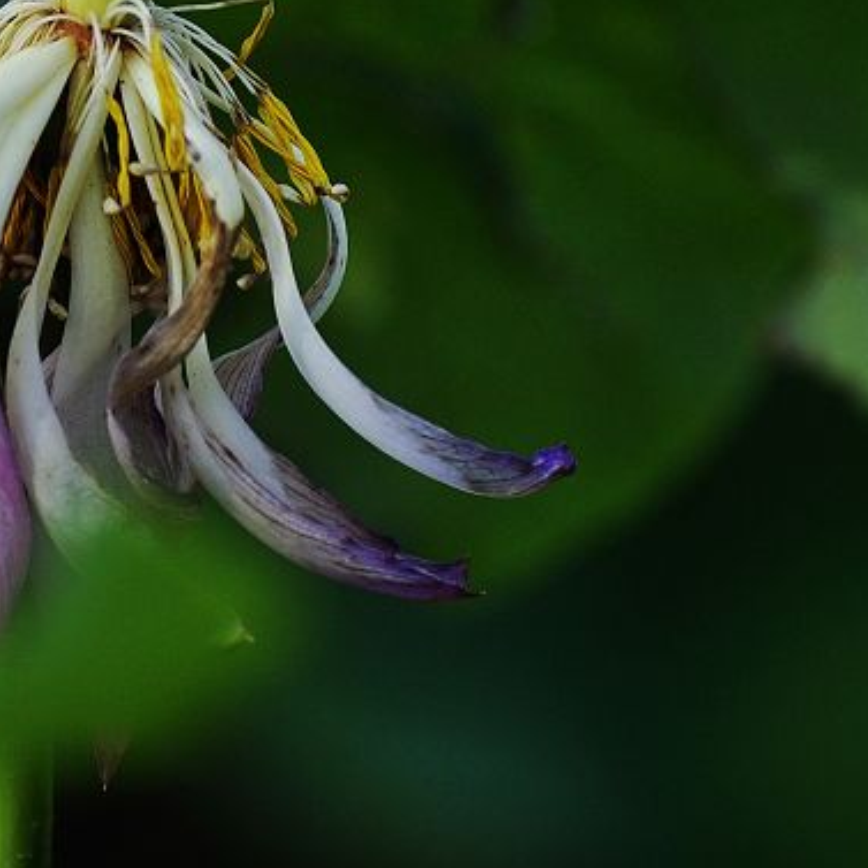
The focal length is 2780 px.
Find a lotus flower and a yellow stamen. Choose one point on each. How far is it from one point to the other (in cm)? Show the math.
Lotus flower: pixel (81, 219), depth ≈ 35.0 cm
Yellow stamen: pixel (169, 107), depth ≈ 34.7 cm
Gap across the image ≈ 1.8 cm
Depth gap = 35.0 - 34.7 = 0.3 cm
Distance = √(gap across the image² + depth gap²) = √(1.8² + 0.3²) = 1.8 cm
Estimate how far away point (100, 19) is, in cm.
35.8
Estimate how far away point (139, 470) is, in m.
0.331
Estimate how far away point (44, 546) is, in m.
0.325
